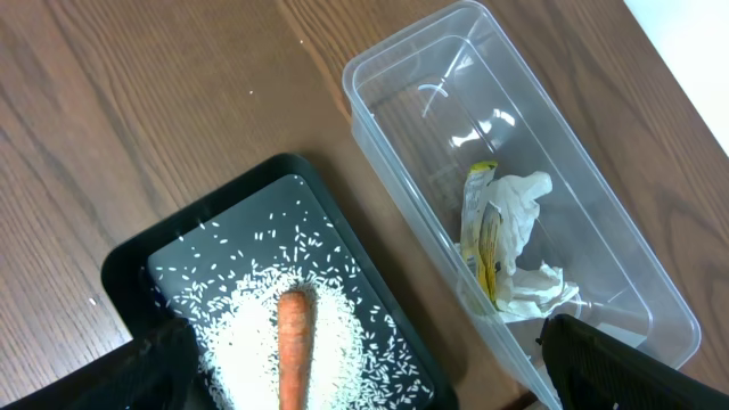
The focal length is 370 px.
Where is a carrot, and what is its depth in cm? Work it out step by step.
Position in the image: (294, 317)
Endpoints: (279, 350), (310, 350)
Size in pixels = 310 - 279 = 31 px
Actual size ~ 2.6 cm
Distance from the camera = focal length * actual size / size in pixels = 370 * 2.6 / 31 = 31.0 cm
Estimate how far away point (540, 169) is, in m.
0.330
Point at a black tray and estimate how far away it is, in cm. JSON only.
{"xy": [130, 280], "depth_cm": 31.4}
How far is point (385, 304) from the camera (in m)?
0.342
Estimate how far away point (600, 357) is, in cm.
7.0
